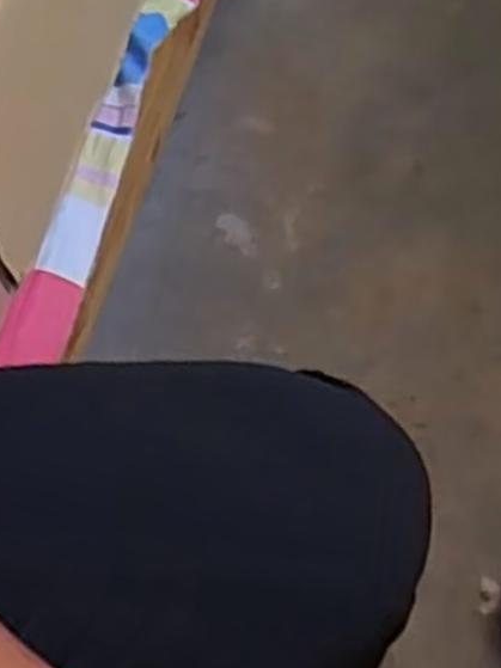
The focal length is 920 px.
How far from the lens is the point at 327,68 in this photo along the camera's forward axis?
1163mm

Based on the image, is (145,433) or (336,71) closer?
(145,433)

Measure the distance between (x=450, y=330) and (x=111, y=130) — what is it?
1.517ft

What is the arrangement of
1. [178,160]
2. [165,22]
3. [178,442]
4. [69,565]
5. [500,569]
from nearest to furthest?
[69,565] → [178,442] → [165,22] → [500,569] → [178,160]

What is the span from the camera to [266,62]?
121.1cm

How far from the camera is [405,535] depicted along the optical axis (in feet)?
1.10

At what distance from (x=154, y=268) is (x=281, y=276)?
0.459ft

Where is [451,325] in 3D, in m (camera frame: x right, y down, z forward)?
(0.211, -0.010, 0.968)

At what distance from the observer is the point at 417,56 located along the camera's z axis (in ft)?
3.88

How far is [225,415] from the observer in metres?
0.35

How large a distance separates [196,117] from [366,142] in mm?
210

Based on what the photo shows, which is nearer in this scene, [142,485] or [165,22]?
[142,485]

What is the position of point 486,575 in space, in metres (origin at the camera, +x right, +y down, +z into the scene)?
(0.205, 0.207, 0.826)

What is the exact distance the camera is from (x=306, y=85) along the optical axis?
1154mm

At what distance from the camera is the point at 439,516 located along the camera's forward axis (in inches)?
33.66

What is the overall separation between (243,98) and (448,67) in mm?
278

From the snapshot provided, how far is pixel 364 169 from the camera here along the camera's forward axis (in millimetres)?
1071

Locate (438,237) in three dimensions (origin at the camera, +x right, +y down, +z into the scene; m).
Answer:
(0.212, -0.110, 1.029)

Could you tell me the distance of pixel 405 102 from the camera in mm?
1134

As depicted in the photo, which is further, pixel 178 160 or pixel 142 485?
pixel 178 160

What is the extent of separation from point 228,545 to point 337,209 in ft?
2.50

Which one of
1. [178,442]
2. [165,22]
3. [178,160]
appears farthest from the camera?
[178,160]

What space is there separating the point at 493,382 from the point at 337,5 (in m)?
0.64
